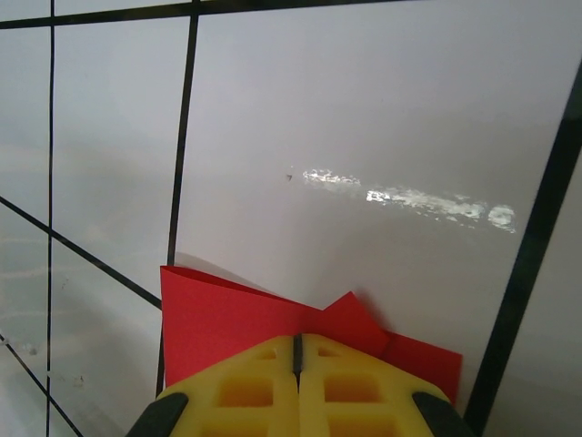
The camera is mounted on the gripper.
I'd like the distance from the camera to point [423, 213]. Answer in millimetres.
74mm

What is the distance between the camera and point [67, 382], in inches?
7.4in

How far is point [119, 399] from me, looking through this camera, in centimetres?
15.8cm

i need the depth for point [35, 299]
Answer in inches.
8.1in

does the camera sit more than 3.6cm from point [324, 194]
yep

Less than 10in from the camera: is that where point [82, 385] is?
yep

